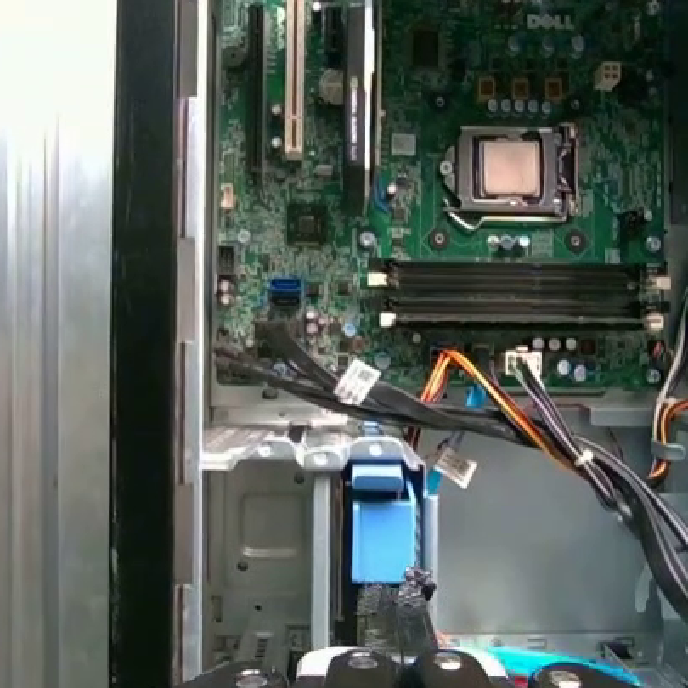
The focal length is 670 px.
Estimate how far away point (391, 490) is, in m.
0.218
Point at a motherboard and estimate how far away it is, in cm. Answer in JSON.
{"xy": [440, 152], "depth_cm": 36.4}
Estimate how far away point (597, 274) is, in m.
0.360
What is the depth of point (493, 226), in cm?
36.5
